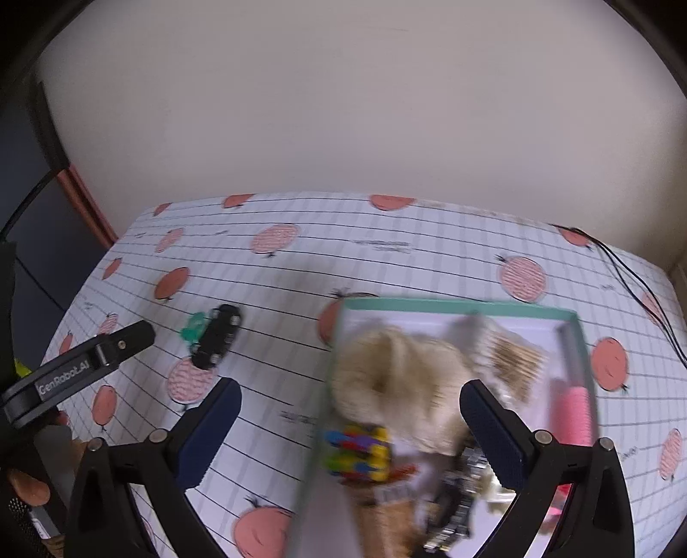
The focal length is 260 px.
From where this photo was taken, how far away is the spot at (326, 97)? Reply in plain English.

Maybe 292 mm.

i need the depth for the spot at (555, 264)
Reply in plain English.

258 mm or so.

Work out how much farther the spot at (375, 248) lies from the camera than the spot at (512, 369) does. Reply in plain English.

Looks like 153 mm.

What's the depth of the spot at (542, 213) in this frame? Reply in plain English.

The depth is 317 mm.

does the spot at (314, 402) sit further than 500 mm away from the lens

no

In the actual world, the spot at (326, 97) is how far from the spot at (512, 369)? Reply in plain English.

roughly 388 mm

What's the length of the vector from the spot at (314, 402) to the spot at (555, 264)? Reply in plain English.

~328 mm

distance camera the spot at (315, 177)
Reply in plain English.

It's about 406 mm away.

